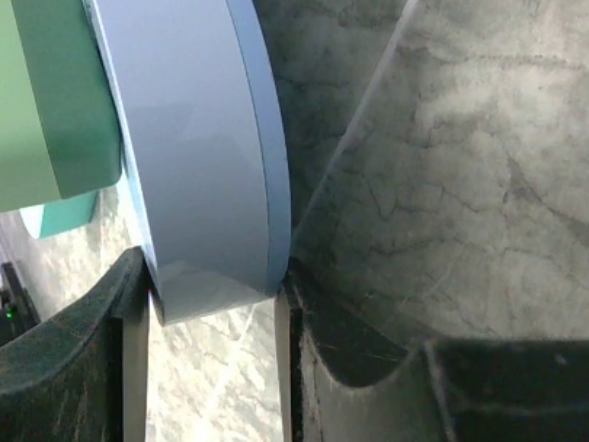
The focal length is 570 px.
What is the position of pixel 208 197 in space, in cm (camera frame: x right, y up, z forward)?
(-1.6, 0.4, 10.2)

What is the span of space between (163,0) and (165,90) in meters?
0.016

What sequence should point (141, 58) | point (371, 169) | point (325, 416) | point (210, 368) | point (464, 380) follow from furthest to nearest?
point (210, 368)
point (371, 169)
point (141, 58)
point (325, 416)
point (464, 380)

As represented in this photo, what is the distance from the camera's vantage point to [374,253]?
0.419 feet

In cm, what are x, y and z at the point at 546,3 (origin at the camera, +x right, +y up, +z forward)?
(3.8, 3.3, 8.8)

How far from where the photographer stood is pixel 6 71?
0.325 ft

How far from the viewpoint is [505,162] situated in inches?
3.85

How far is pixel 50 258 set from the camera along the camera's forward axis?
429mm

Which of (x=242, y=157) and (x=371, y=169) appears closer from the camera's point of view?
(x=242, y=157)

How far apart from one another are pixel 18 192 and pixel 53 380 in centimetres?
4.7

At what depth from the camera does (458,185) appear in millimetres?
106

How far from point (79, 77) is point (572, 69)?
0.083 meters

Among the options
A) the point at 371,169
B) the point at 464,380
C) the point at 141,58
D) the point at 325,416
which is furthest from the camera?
the point at 371,169

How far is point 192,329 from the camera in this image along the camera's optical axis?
0.218 metres

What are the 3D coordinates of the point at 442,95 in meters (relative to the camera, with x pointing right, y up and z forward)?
(0.027, 0.023, 0.106)

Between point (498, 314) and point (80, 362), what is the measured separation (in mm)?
71

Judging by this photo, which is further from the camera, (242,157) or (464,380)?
(242,157)

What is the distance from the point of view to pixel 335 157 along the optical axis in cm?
13.3

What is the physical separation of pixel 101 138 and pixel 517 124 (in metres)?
0.072

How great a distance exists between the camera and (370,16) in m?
0.117

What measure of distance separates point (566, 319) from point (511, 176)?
0.079 ft

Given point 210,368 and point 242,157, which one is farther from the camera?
point 210,368

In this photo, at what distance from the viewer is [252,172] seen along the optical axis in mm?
103
